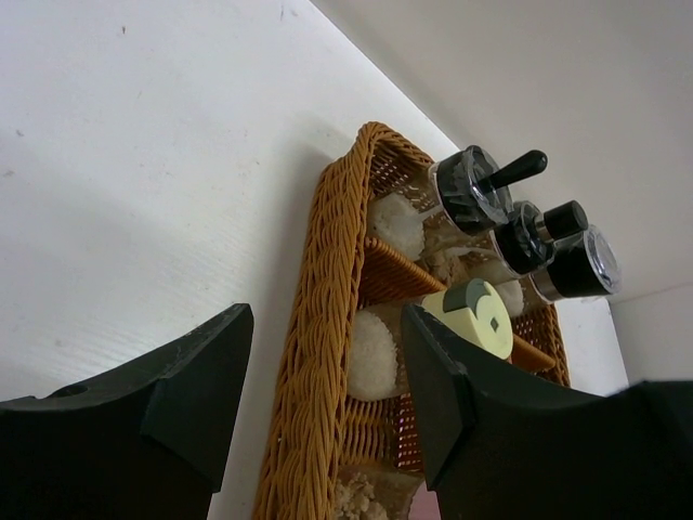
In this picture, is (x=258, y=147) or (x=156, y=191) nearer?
(x=156, y=191)

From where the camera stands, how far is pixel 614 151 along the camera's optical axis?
59.3 centimetres

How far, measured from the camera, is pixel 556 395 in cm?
6.6

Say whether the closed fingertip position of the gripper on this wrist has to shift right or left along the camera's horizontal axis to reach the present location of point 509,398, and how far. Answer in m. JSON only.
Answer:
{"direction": "right", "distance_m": 0.031}

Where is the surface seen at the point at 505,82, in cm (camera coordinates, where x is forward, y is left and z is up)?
(53.9, -21.4, 23.6)

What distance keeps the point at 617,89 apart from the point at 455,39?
214 millimetres

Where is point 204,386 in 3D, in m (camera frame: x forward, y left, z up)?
(0.102, 0.032, -0.029)

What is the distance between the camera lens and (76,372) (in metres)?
0.193

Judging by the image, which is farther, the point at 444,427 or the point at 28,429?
the point at 444,427

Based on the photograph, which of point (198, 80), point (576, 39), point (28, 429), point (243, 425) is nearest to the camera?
point (28, 429)

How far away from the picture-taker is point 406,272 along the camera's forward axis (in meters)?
0.298

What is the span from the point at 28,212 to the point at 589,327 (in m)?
0.774

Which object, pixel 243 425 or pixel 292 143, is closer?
pixel 243 425

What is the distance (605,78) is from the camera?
511 millimetres

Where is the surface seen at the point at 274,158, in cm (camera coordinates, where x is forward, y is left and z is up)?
(33.2, 5.0, 8.4)

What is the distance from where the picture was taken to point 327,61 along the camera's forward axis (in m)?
0.439

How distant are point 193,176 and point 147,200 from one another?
0.039m

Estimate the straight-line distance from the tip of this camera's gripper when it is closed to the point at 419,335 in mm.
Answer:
44

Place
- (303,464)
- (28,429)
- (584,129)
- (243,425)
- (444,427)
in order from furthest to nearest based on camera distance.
(584,129)
(243,425)
(303,464)
(444,427)
(28,429)

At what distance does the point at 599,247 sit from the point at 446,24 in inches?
12.53

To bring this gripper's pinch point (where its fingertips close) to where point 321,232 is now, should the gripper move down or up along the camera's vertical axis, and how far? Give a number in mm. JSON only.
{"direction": "up", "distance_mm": 41}

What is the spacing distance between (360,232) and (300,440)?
12.9cm

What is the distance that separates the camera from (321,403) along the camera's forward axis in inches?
8.17

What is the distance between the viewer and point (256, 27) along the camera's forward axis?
1.234 feet

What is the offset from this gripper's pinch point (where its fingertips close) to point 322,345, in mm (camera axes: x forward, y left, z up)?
(84, 4, -27)

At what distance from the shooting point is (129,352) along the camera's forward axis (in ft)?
0.693

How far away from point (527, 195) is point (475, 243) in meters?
0.413
